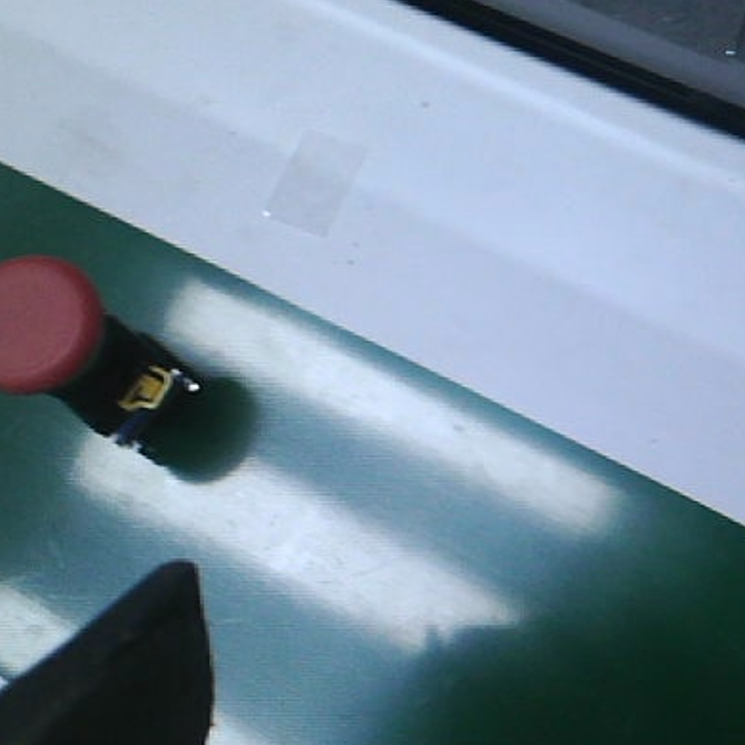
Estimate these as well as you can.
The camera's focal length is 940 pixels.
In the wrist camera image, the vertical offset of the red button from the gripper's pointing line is 0.5 centimeters up.
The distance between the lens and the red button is 21.6 centimeters.
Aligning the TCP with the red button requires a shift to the left.
